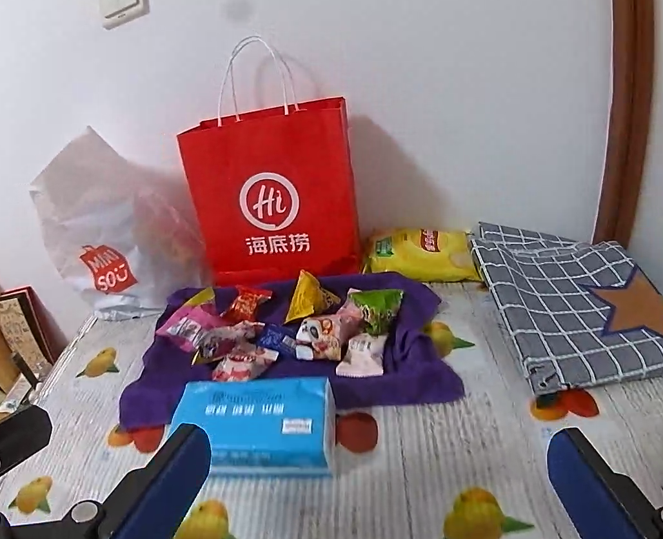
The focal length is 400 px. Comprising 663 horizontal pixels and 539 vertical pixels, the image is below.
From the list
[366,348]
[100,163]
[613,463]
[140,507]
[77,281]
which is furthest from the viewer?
[77,281]

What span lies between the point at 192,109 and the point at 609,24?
697 millimetres

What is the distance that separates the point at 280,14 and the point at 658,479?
0.74 m

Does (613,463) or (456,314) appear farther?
(456,314)

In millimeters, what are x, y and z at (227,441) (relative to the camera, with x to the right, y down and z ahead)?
(-95, 148, 320)

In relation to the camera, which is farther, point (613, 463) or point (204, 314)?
point (204, 314)

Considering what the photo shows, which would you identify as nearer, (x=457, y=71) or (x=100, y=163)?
(x=100, y=163)

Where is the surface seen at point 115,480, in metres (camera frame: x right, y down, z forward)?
(-0.248, 0.221, 0.349)

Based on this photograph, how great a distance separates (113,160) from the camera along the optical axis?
51.3cm

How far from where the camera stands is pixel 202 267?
63.4 centimetres

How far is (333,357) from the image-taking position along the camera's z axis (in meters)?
0.43

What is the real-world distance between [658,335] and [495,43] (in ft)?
1.57

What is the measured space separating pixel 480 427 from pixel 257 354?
10.92 inches

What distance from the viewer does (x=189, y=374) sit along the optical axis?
469mm

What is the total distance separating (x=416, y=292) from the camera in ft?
1.75

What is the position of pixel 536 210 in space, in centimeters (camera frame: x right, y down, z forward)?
(36.1, -11.3, 63.9)

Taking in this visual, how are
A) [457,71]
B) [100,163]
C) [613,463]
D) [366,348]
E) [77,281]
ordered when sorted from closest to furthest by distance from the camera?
[613,463]
[366,348]
[100,163]
[457,71]
[77,281]

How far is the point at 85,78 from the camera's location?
547 mm

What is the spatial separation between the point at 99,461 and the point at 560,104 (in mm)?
830

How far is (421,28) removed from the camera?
505 mm

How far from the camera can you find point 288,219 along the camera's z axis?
54.7 cm

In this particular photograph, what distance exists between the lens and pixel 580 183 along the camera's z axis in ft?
1.98

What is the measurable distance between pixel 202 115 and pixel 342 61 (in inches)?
9.15
